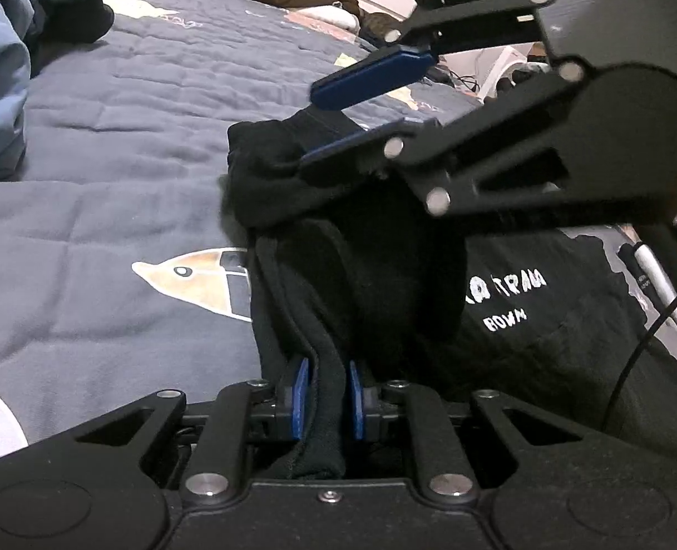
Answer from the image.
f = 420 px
What distance separates the grey quilted bed at [108, 131] from the camera? Roughly is fine. Reply in plain English.
=> Maybe 25 centimetres.
Figure out whether the point at [594, 381] or the point at [119, 273] is nearer the camera. Reply in plain English.
=> The point at [119, 273] sits closer.
How far back from the lens is the point at [22, 55]? Roughly is fine. Reply in plain English.
=> Maybe 15 centimetres.
Please tell me the depth of the point at [307, 296] as seen from the camera. Roughly is fine. Reply in plain English.
=> Roughly 16 centimetres from the viewpoint.
Along the viewing direction, how far away is the point at [200, 110]? Roughly is fine. Reply in plain English.
=> Approximately 33 centimetres.
Give me the range from the camera to the point at [562, 455]. Roughly is fine. Reply in plain English.
=> The camera is 6 centimetres from the point at [562, 455].
Estimate the camera's range to the point at [253, 404]. Roughly is fine. Reply in plain English.
=> Approximately 10 centimetres.
